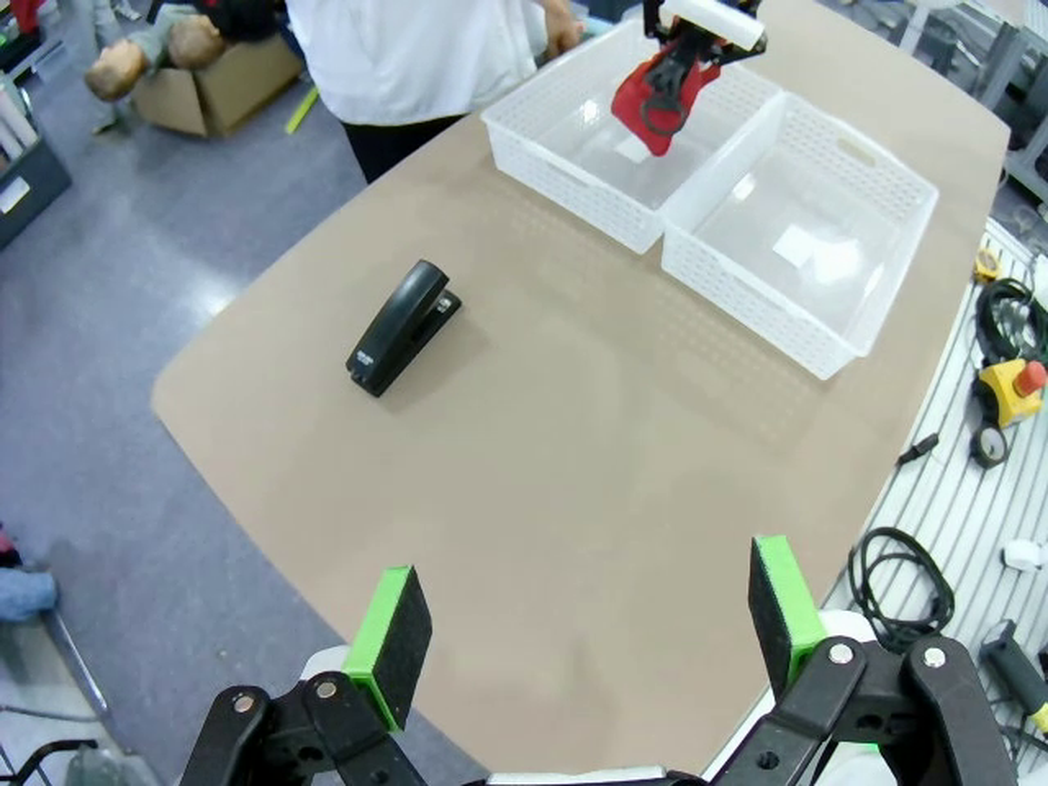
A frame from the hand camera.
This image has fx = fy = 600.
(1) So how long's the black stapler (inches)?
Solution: about 4.6 inches
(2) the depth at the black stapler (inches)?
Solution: about 19.1 inches
